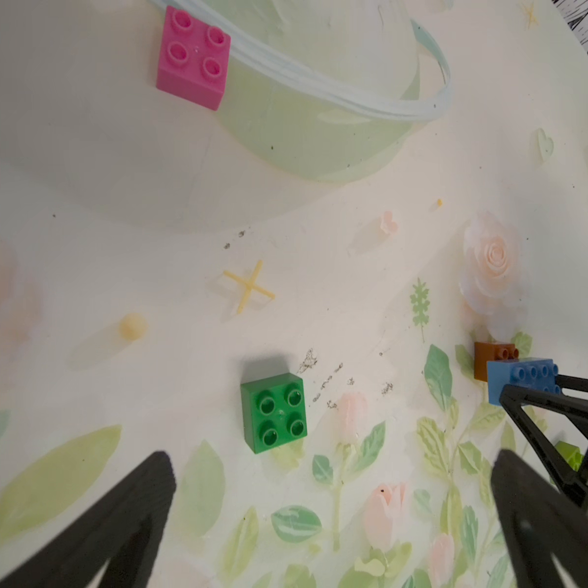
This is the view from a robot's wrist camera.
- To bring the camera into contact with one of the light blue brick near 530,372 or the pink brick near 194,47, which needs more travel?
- the light blue brick
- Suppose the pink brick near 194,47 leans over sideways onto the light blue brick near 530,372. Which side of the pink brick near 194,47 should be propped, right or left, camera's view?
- right
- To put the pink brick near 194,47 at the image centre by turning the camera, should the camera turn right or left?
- left
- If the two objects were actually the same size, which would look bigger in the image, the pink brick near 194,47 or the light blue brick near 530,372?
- the pink brick
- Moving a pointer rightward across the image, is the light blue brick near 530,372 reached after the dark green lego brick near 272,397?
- yes
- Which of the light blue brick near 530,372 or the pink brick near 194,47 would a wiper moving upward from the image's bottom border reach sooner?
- the light blue brick
